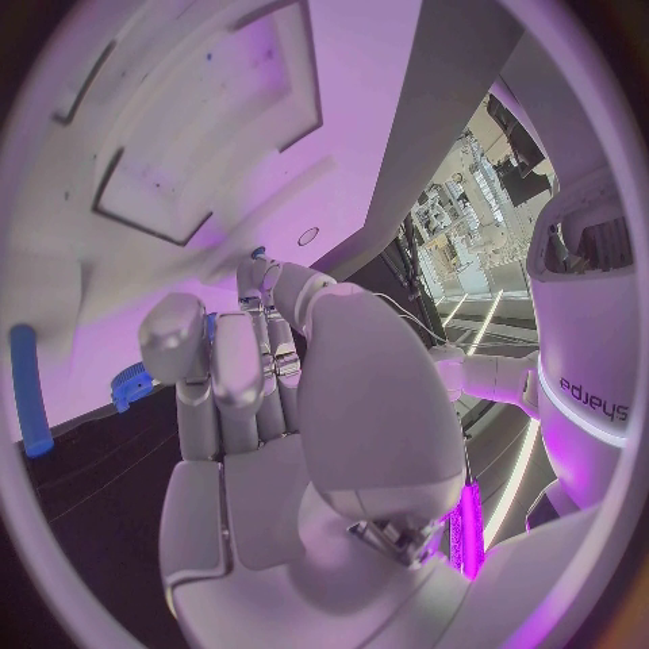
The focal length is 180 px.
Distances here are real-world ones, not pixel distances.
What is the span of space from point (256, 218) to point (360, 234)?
217mm

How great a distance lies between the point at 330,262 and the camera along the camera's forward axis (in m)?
0.322

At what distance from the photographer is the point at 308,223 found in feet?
0.484

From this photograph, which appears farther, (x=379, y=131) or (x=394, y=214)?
(x=394, y=214)

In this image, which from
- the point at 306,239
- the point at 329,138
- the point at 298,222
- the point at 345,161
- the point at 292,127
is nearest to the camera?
the point at 292,127

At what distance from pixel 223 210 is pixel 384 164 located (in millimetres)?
137

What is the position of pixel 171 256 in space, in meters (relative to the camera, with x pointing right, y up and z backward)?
(-0.079, 0.029, -0.076)

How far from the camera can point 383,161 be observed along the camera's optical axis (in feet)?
0.416

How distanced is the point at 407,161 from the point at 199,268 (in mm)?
205

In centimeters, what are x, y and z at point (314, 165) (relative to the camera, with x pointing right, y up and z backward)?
(-0.2, 7.5, -9.2)

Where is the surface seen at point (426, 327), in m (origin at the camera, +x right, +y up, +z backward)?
(0.399, -0.012, -0.601)

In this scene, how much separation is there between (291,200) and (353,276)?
57.7 cm

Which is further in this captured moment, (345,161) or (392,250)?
(392,250)

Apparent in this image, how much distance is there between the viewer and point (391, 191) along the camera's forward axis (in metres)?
0.194

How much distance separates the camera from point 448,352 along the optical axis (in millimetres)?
395

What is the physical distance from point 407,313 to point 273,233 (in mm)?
621

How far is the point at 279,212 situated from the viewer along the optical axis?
109mm

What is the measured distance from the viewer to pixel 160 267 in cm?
7.6

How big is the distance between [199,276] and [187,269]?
0.014 m

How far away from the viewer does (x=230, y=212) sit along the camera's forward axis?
0.271 feet

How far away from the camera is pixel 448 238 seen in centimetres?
249.9

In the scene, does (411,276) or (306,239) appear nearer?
(306,239)

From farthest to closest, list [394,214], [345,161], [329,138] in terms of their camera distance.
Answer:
[394,214] > [345,161] > [329,138]
